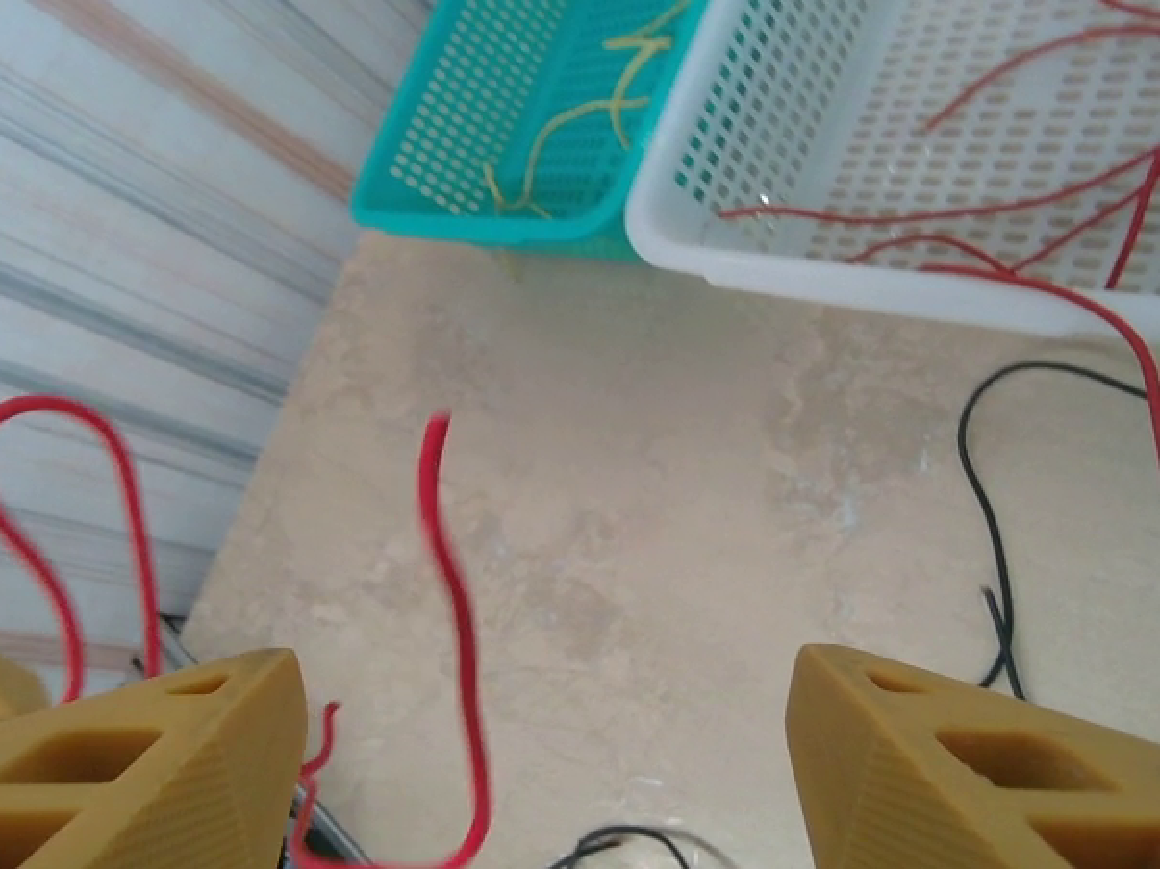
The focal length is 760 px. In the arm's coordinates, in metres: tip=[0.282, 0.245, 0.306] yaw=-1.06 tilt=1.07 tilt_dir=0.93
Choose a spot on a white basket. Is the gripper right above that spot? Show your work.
White basket: at (824, 56)
Where the gripper would land: (982, 755)
Error right in the image ≈ 0.010 m (measured parallel to the ground, though from here the point appears left of the landing spot)
Error up in the image ≈ 0.357 m
Image right, in the arm's axes = (cos(yaw), sin(yaw)) = (cos(-1.06), sin(-1.06)) = (0.489, -0.872)
Image up, in the arm's axes = (-sin(yaw), cos(yaw)) = (0.872, 0.489)
Move = error right · image right + error up · image up = 0.010 · (0.489, -0.872) + 0.357 · (0.872, 0.489) = (0.316, 0.166) m
Goal = tip + move = (0.282, 0.245) + (0.316, 0.166) = (0.598, 0.411) m
Length of the move = √(0.316² + 0.166²) = 0.357 m
Lined up (within 0.02 m)? 0.357 ≥ 0.02, so no
